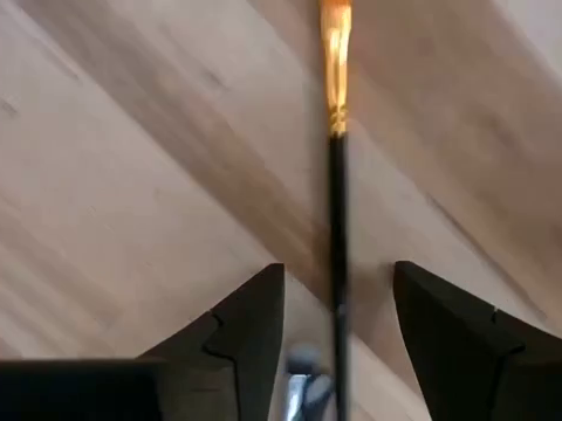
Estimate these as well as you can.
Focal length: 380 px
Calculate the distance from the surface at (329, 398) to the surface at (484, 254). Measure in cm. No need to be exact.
About 6 centimetres
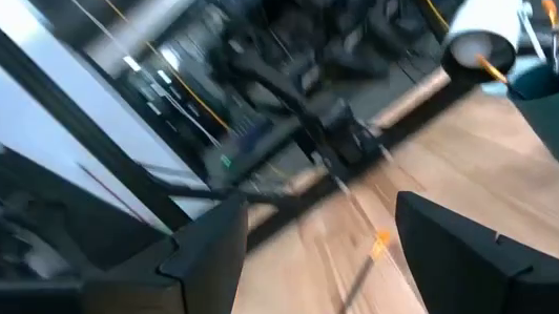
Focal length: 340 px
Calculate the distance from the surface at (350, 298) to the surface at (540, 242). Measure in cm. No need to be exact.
About 23 centimetres
